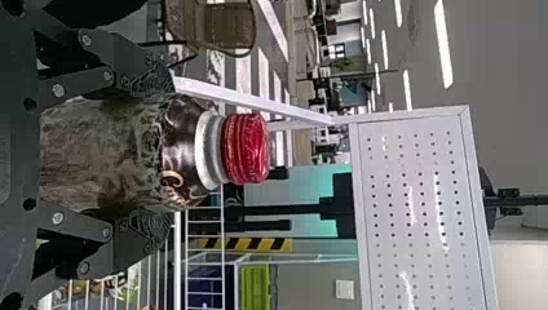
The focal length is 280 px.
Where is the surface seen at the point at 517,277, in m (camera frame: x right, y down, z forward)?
(1.516, 0.769, 1.729)

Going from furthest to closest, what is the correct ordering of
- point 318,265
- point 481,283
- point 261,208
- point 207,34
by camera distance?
point 318,265, point 207,34, point 261,208, point 481,283

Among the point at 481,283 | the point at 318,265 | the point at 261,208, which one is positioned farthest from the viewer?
the point at 318,265

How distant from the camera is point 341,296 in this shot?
1928 millimetres

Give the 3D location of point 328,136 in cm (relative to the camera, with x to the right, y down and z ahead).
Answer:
(171.2, -55.1, 877.0)

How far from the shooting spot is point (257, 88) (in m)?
4.22

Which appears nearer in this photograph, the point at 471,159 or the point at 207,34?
the point at 471,159

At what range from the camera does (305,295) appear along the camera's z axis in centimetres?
201.5

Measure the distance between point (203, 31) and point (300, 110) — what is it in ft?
4.82

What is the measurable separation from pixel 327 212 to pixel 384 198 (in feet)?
2.96

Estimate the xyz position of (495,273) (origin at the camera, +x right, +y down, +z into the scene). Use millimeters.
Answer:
(1407, 759, 1760)

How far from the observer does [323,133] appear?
8.82m

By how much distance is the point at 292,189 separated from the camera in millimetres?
2228

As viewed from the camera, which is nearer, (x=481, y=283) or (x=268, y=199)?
(x=481, y=283)

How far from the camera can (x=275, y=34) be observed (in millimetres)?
5670

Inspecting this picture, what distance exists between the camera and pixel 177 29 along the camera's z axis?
1491mm

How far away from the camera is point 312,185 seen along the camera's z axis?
85.84 inches

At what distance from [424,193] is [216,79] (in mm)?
2671

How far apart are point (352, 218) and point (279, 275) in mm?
1011

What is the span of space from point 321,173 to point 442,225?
1.74m

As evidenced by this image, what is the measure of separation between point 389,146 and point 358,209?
118mm

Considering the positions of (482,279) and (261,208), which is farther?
(261,208)

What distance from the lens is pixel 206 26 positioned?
167.3 cm
